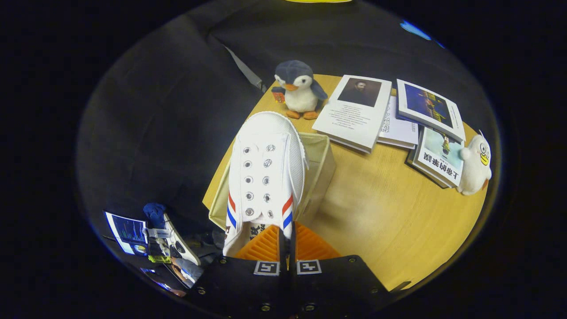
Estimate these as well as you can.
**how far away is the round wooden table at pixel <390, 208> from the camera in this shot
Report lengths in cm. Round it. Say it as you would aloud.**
Thirty centimetres

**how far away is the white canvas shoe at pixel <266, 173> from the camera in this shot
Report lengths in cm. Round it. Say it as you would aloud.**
Thirteen centimetres

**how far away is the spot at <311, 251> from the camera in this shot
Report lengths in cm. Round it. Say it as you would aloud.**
Nine centimetres

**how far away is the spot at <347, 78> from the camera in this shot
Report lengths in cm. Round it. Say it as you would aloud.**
Thirty-nine centimetres

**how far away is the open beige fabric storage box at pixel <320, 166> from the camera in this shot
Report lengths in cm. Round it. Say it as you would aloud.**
Twenty-three centimetres

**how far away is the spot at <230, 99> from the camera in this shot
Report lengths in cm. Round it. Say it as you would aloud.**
Eighty-eight centimetres

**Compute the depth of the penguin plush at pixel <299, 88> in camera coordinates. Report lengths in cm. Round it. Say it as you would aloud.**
Thirty-four centimetres

